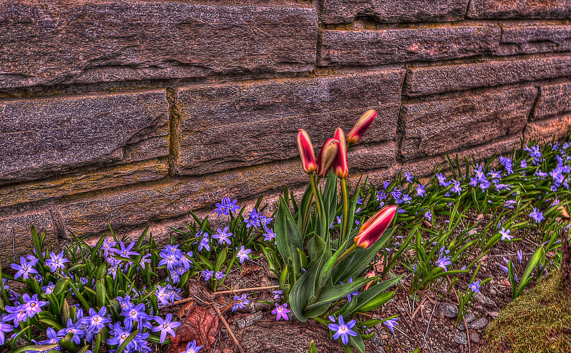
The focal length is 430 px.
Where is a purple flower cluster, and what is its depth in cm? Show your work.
Position in the image: (175, 261)
Edges: (167, 245), (180, 279)
Apparent span = sqrt((180 - 167)^2 + (279 - 245)^2) = 36 px
Physical span: about 4.8 cm
Distance from the camera = focal length * physical span / apparent span = 430 * 4.8 / 36 = 57.3 cm
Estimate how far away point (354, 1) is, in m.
0.63
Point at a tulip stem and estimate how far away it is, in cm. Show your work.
Position in the image: (344, 209)
Edges: (342, 242), (344, 178)
Apparent span = sqrt((344 - 342)^2 + (242 - 178)^2) = 64 px
Physical span: about 6.9 cm
Distance from the camera = focal length * physical span / apparent span = 430 * 6.9 / 64 = 46.4 cm
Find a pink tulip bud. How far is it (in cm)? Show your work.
Position in the image: (341, 155)
Edges: (340, 127), (341, 178)
Apparent span = sqrt((341 - 340)^2 + (178 - 127)^2) = 51 px
Physical span: about 5.2 cm
Distance from the camera = focal length * physical span / apparent span = 430 * 5.2 / 51 = 43.8 cm
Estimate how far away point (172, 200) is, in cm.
63.6
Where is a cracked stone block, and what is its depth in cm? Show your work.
Position in the image: (281, 117)
Edges: (176, 132), (399, 103)
Apparent span = sqrt((399 - 176)^2 + (132 - 103)^2) = 225 px
Physical span: about 34.4 cm
Distance from the camera = focal length * physical span / apparent span = 430 * 34.4 / 225 = 65.7 cm
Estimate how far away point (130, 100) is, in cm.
55.5
